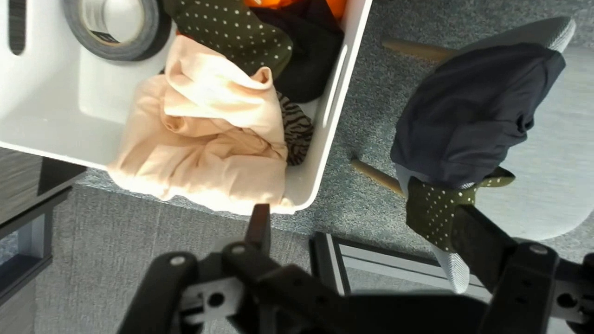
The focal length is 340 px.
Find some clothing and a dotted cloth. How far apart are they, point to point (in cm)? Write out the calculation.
Clothing: pixel (203, 149), depth ≈ 44.0 cm
Dotted cloth: pixel (432, 202), depth ≈ 45.8 cm
Gap across the image ≈ 31.2 cm
Depth gap = 45.8 − 44.0 = 1.8 cm
Straight-line distance = √(gap across the image² + depth gap²) = √(31.2² + 1.8²) = 31.3 cm
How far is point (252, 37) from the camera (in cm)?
41.2
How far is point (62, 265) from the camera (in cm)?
140.8
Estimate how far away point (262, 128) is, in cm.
44.0
